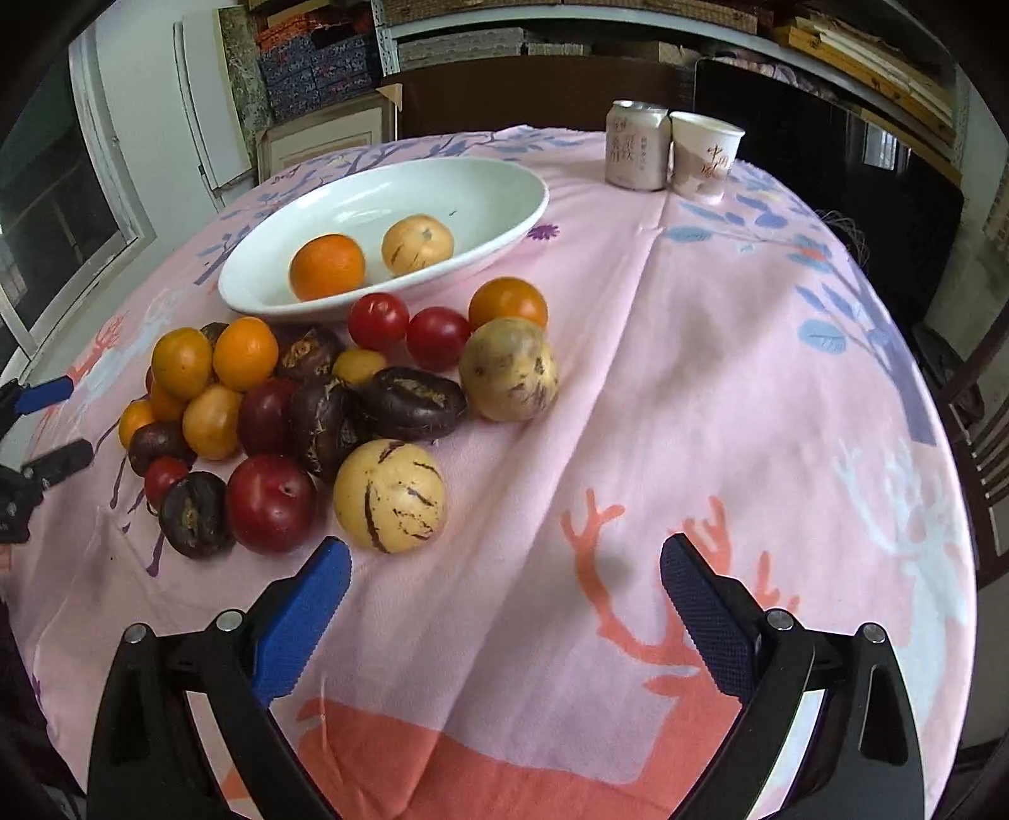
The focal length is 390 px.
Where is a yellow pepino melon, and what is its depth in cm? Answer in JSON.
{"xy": [418, 245], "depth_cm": 19.4}
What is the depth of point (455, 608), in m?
0.118
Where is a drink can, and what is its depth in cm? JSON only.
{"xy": [635, 146], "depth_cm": 27.4}
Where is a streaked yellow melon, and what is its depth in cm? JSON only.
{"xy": [390, 497], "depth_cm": 11.7}
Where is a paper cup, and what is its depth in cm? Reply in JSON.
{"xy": [705, 155], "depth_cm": 25.0}
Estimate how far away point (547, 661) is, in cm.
10.7
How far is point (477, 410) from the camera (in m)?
0.154
